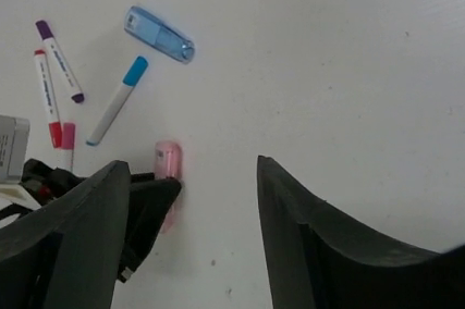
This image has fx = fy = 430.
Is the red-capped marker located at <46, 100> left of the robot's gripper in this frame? Yes
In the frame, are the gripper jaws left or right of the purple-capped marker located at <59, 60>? right
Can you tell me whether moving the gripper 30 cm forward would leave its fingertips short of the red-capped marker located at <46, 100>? No
